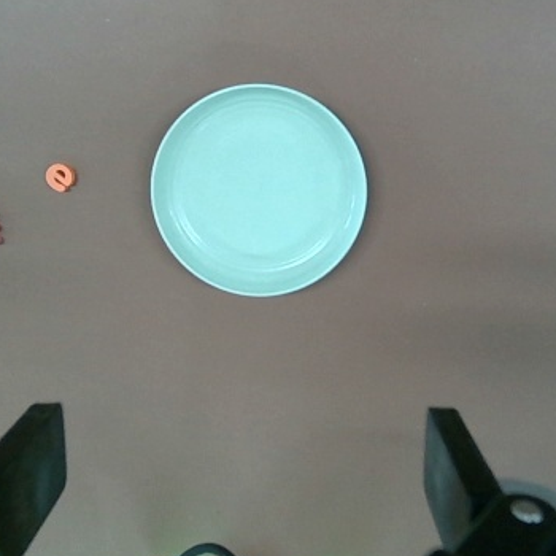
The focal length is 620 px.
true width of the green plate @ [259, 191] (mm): 200
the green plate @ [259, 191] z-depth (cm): 59
